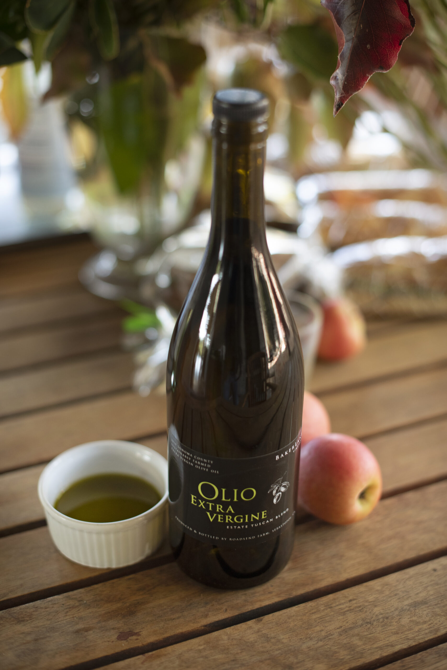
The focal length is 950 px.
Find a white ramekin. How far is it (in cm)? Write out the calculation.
Position in the image: (114, 533)
Opposite edges: (97, 442), (114, 567)
Span in pixels = √((114 - 97)² + (567 - 442)²) = 126 px
Physical span ≈ 8.1 cm
Depth = focal length × physical span / span in pixels = 950 × 8.1 / 126 = 61.1 cm
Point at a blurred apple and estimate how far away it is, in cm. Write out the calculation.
Position in the image: (338, 479)
Opposite edges: (322, 435), (355, 520)
Span in pixels = √((355 - 322)² + (520 - 435)²) = 91 px
Physical span ≈ 6.1 cm
Depth = focal length × physical span / span in pixels = 950 × 6.1 / 91 = 63.7 cm
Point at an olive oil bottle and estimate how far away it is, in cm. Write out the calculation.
Position in the image: (233, 377)
Opposite edges: (230, 587), (240, 88)
Span in pixels = √((240 - 230)² + (587 - 88)²) = 499 px
Physical span ≈ 29.5 cm
Depth = focal length × physical span / span in pixels = 950 × 29.5 / 499 = 56.2 cm
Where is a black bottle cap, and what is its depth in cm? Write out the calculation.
Position in the image: (240, 104)
Opposite edges: (213, 103), (268, 106)
Span in pixels = √((268 - 213)² + (106 - 103)²) = 55 px
Physical span ≈ 2.9 cm
Depth = focal length × physical span / span in pixels = 950 × 2.9 / 55 = 50.1 cm
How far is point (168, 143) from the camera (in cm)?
83.8
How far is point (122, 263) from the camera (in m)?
0.978
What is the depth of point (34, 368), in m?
0.834
